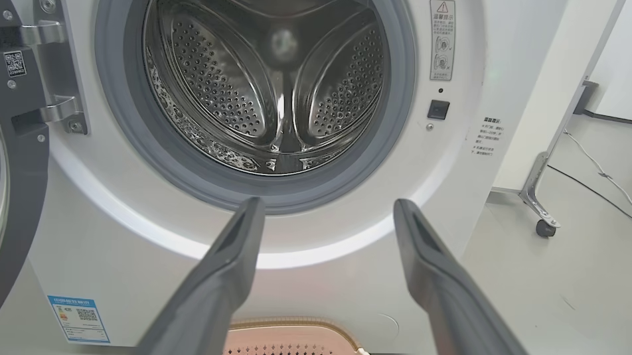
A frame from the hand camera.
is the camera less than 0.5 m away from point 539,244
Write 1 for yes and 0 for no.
0
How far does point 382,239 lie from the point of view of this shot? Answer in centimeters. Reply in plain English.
Point 382,239 has a depth from the camera of 42.7 cm.
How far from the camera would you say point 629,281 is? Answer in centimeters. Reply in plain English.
The estimated depth of point 629,281 from the camera is 85.0 cm.
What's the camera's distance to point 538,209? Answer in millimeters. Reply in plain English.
Looking through the camera, point 538,209 is about 1024 mm away.
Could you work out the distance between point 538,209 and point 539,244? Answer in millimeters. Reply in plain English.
Straight-line distance, point 538,209 to point 539,244: 127 mm.
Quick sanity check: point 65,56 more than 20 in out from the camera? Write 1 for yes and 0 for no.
0
